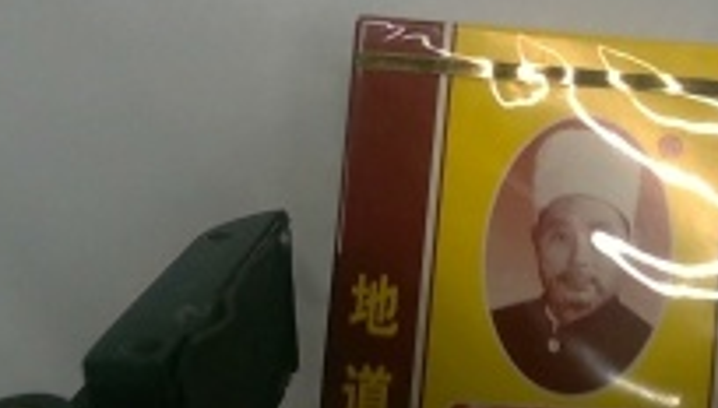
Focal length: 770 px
Which is closer to the camera if you compare the spot at pixel (617, 255) and the spot at pixel (205, 226)? Return JSON.
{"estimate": "spot at pixel (617, 255)"}
Which is closer to the camera if you compare the yellow box at (568, 364) and the spot at pixel (114, 142)? Return JSON.
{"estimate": "yellow box at (568, 364)"}
Which is closer to the camera if you compare the spot at pixel (642, 19) and the spot at pixel (656, 65)? Return JSON.
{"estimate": "spot at pixel (656, 65)"}
What's the depth to the spot at pixel (476, 223) (millimeters)? Roughly is fine. Return JSON.
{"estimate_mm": 93}
please estimate depth for the spot at pixel (293, 339)
[millimeters] Roughly is fine. Return JSON.
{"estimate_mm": 95}
